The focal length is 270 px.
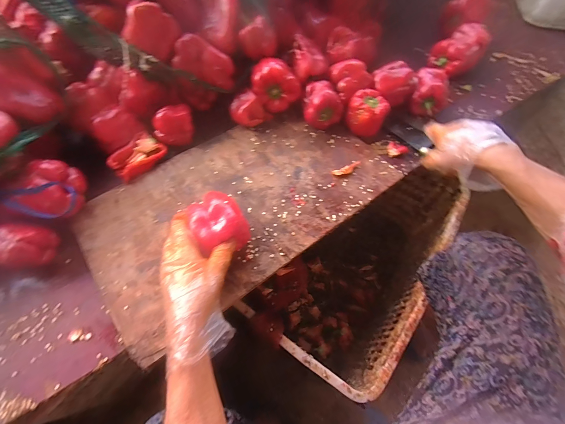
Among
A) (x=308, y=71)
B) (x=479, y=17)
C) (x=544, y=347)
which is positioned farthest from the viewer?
(x=479, y=17)

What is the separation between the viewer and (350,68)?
56.2 centimetres

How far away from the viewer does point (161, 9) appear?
47.3cm

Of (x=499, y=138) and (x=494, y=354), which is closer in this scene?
(x=494, y=354)

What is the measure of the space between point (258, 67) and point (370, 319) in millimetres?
648

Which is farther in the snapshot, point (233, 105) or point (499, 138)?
point (233, 105)

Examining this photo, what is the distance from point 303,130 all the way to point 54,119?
1.450 feet

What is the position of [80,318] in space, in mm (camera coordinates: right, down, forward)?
(-297, 157, 401)

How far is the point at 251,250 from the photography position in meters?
0.45

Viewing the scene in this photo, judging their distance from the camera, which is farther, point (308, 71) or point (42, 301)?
point (308, 71)

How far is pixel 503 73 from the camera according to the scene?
2.322 ft

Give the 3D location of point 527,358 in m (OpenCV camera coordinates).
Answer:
(0.296, 0.177, 0.337)

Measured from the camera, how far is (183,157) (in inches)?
21.02

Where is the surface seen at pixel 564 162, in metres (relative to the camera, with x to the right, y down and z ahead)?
(0.813, -0.142, 0.800)

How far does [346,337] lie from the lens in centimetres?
69.2

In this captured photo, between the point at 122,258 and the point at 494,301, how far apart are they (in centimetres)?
54.0

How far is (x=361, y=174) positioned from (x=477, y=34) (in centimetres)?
50.6

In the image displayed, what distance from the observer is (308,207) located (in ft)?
1.61

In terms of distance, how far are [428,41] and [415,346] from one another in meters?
0.85

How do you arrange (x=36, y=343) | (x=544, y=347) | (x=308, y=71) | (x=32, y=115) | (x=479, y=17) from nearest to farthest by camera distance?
1. (x=544, y=347)
2. (x=36, y=343)
3. (x=32, y=115)
4. (x=308, y=71)
5. (x=479, y=17)

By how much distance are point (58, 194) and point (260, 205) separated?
1.105ft

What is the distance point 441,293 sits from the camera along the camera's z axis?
1.540 ft

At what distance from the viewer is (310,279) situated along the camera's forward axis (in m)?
0.79
